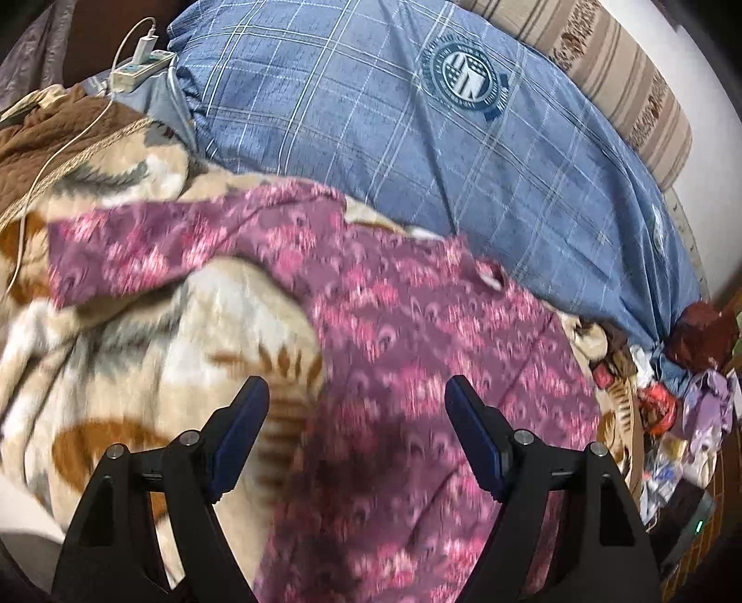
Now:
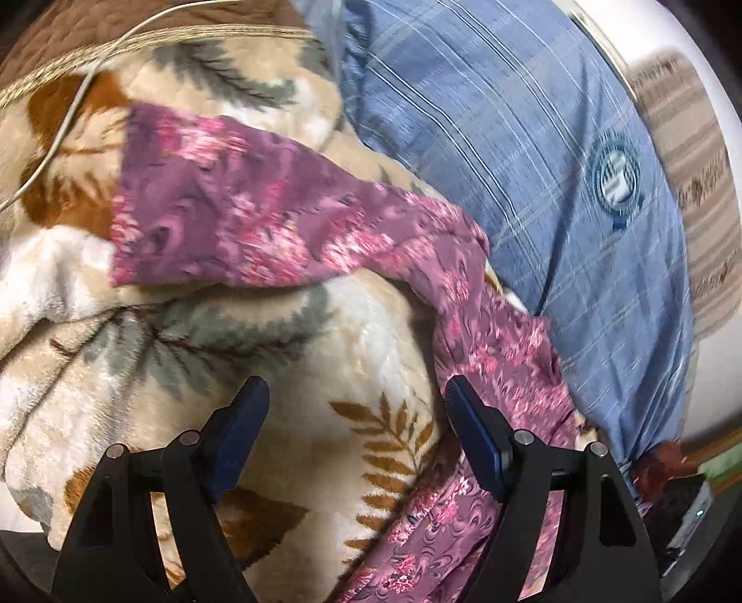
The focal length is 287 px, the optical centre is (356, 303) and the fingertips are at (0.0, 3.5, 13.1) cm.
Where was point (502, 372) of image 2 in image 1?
[414, 298]
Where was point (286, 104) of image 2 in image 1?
[143, 178]
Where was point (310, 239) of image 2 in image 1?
[168, 253]
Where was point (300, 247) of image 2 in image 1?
[161, 259]
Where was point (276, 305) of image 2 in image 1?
[165, 304]
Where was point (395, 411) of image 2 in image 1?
[275, 353]
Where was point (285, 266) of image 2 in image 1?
[149, 274]
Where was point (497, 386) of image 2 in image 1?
[414, 313]
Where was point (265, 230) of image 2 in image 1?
[137, 259]
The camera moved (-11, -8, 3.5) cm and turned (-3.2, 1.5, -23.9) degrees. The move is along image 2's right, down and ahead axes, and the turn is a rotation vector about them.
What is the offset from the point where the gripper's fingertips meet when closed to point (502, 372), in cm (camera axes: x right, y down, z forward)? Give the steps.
Match in image 1: (414, 298)
Lens distortion: too large to triangulate
Depth: about 28.5 cm
Right of the camera: about 16.4 cm
Down from the camera: about 7.7 cm
From the fingertips = (right, down, depth) - fingertips = (16.4, 7.7, 28.5) - (0.0, 3.5, 13.1) = (16.4, 4.2, 15.4) cm
Is that point where the fingertips would close? no
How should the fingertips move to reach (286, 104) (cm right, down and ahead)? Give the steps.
Match in image 1: (143, 178)
Lens distortion: too large to triangulate
Depth: about 17.8 cm
Right of the camera: about -5.4 cm
Down from the camera: about -15.4 cm
From the fingertips = (right, down, depth) - fingertips = (-5.4, -15.4, 17.8) - (0.0, 3.5, 13.1) = (-5.4, -18.9, 4.7) cm
Is that point where the fingertips would close? no
